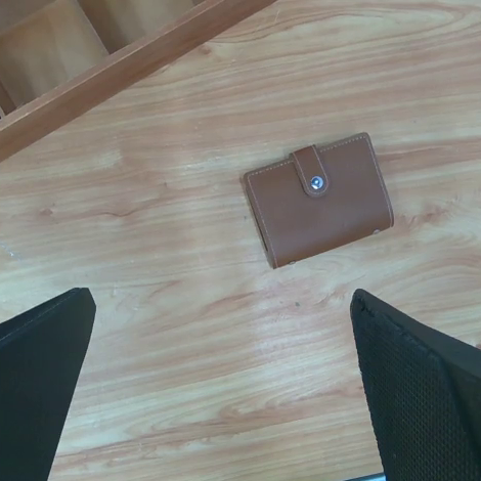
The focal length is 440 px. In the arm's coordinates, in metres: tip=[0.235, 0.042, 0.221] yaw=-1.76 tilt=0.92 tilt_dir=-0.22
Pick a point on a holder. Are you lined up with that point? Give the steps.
Holder: at (317, 198)
Spot straight below the gripper: (218, 281)
Offset right in the picture ≈ 0.077 m
Offset up in the picture ≈ 0.066 m
Picture right, in the arm's axes = (cos(yaw), sin(yaw)) = (cos(-1.76), sin(-1.76)) = (-0.188, -0.982)
Picture up, in the arm's axes = (-sin(yaw), cos(yaw)) = (0.982, -0.188)
Move = offset right · picture right + offset up · picture up = 0.077 · (-0.188, -0.982) + 0.066 · (0.982, -0.188) = (0.050, -0.088) m
Goal = tip + move = (0.235, 0.042) + (0.050, -0.088) = (0.285, -0.046) m
Length of the move = √(0.050² + (-0.088)²) = 0.101 m
Lined up (within 0.02 m)? 0.101 ≥ 0.02, so no
